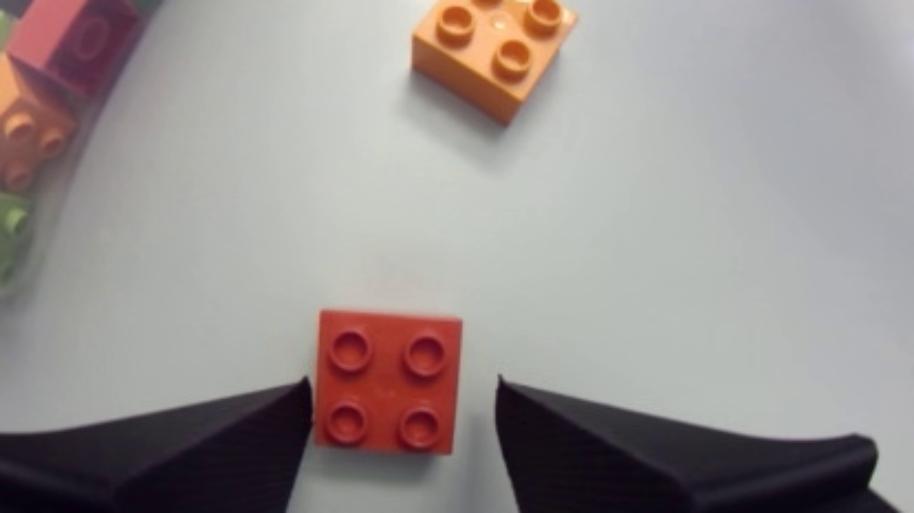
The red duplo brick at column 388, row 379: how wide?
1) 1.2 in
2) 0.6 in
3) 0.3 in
1

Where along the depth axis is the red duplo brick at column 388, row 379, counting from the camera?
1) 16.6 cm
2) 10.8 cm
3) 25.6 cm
2

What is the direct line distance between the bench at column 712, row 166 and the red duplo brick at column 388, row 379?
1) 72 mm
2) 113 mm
2

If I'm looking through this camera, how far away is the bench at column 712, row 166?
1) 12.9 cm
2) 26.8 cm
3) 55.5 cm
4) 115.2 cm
1

